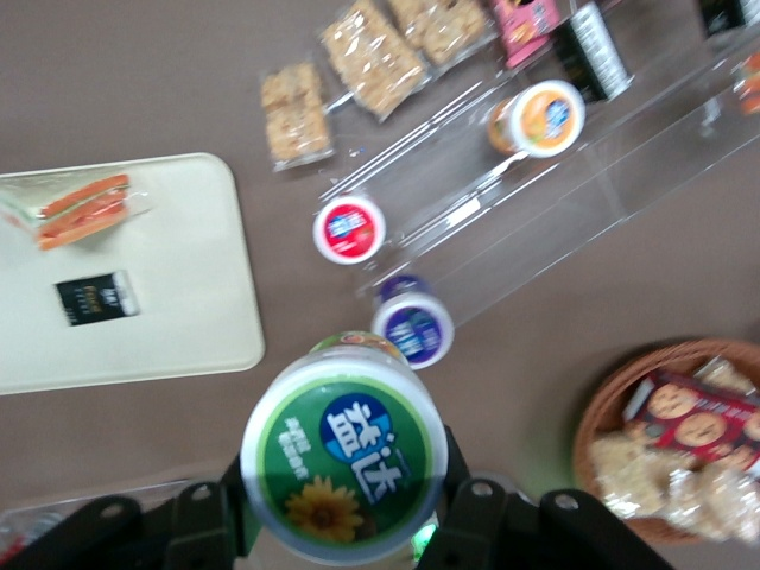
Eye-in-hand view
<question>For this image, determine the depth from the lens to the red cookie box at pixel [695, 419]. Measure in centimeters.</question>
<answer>52.7</answer>
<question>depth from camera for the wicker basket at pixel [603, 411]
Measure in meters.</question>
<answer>0.559</answer>
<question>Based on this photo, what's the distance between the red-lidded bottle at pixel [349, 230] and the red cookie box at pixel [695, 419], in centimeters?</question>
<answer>46.5</answer>
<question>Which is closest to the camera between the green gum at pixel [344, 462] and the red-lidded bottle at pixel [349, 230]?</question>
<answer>green gum</answer>
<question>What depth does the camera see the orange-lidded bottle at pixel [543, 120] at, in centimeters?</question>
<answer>34.9</answer>
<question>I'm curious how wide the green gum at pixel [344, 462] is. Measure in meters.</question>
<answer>0.054</answer>
